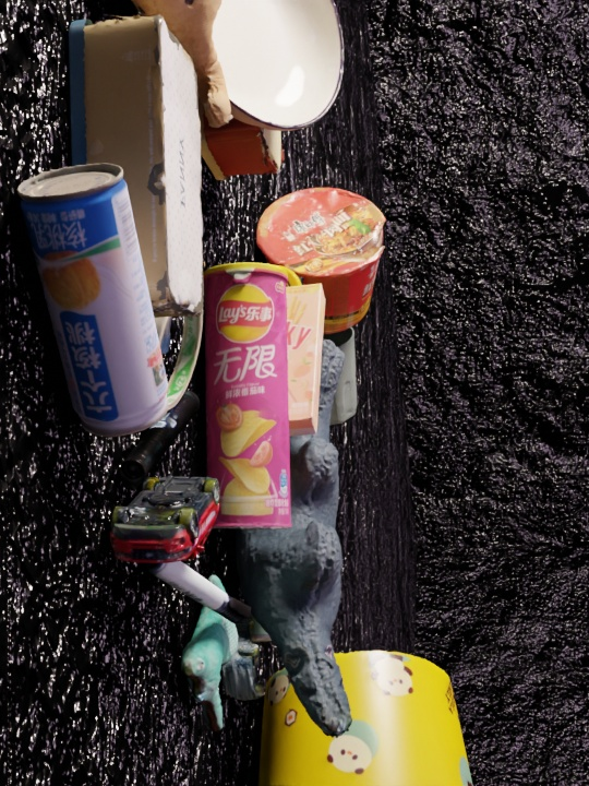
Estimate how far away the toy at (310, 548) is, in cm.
86.8
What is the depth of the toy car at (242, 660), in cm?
82.6
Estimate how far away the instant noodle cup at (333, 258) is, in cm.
108.8
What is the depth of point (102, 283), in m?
0.493
